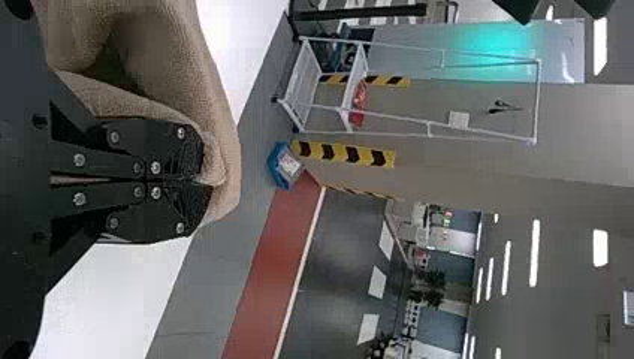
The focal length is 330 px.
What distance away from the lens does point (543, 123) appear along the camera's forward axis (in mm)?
1989

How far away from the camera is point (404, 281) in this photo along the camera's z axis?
1142.5 centimetres

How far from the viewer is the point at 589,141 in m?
1.870

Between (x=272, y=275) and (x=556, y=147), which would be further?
(x=272, y=275)

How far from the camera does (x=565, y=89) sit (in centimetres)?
203.6

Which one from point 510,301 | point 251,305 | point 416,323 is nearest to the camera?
point 251,305

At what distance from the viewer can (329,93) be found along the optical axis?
2.561 meters

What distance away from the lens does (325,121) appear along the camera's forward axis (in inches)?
96.56

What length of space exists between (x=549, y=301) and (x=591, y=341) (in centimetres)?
139.7

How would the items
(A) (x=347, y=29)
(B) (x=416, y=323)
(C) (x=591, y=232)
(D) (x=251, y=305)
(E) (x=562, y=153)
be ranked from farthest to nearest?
(B) (x=416, y=323)
(C) (x=591, y=232)
(A) (x=347, y=29)
(D) (x=251, y=305)
(E) (x=562, y=153)

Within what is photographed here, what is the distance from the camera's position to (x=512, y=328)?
6169 millimetres

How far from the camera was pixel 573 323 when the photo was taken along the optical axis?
144.27 inches

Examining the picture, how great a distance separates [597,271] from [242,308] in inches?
139.83

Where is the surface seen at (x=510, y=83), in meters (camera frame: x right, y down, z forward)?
(1.265, -0.638, 2.160)

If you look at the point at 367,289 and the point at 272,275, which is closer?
the point at 272,275

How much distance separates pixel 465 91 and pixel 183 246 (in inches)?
87.36

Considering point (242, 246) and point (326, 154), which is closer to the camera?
point (242, 246)

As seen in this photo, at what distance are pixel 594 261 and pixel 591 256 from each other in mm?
179

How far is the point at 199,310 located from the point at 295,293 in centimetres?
131.6

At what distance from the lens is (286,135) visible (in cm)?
241.6

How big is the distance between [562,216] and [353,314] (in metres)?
3.848

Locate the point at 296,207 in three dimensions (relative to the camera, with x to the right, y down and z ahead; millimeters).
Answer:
(-212, 246, 2760)

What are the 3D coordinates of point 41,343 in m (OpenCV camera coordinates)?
(-0.299, 0.176, 0.344)
